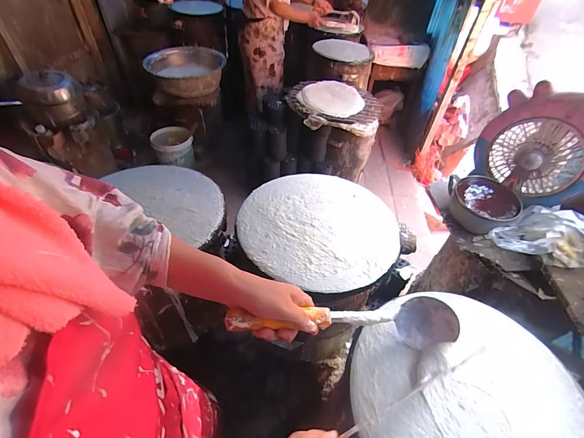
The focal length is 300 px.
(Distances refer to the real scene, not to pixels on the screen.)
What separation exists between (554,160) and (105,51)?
269.2 cm

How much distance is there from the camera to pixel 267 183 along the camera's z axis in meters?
0.829

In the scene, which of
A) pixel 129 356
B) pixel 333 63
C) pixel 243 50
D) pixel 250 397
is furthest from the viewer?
pixel 243 50

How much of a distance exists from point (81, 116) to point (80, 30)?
0.779 meters

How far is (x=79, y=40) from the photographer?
1.984 metres

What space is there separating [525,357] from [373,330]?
0.801 ft

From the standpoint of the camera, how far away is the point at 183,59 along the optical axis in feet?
6.789

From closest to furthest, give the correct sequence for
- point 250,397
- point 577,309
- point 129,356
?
point 129,356, point 577,309, point 250,397

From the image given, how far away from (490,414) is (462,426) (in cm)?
5.0

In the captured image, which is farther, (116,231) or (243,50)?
(243,50)

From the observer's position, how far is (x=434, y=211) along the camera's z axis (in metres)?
2.242

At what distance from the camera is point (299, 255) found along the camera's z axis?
25.45 inches

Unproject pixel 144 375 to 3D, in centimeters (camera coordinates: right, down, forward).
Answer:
(-14.3, 15.2, 29.7)

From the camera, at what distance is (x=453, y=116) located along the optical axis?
2.290 meters

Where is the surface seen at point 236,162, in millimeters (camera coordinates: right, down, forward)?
(-372, -385, 2064)

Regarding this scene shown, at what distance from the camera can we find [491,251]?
2.346 feet

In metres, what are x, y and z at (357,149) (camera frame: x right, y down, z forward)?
(0.379, -0.406, 1.771)

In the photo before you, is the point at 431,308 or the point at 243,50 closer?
the point at 431,308

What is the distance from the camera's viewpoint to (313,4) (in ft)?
7.011

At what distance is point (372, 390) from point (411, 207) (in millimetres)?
1882

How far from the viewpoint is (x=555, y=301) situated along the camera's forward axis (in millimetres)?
625

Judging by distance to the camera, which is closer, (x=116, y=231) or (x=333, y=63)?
(x=116, y=231)

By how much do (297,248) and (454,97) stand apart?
2348 millimetres
